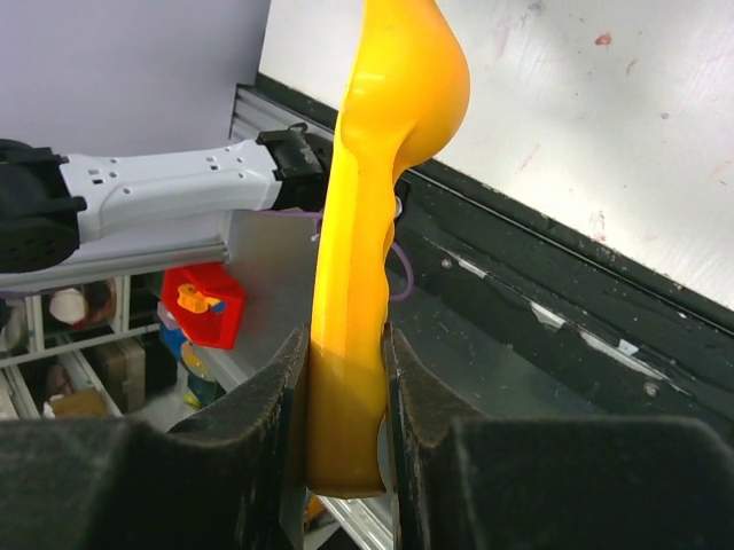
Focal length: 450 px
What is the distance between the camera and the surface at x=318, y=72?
63 cm
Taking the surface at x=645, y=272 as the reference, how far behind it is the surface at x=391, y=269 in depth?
19 cm
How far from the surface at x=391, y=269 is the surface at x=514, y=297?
17 cm
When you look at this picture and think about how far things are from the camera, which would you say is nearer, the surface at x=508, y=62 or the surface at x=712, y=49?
the surface at x=712, y=49
